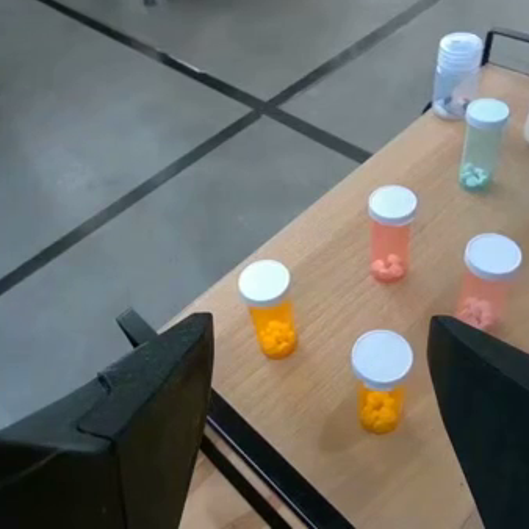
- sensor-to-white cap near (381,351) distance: 0.225 m
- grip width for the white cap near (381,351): 0.027 m
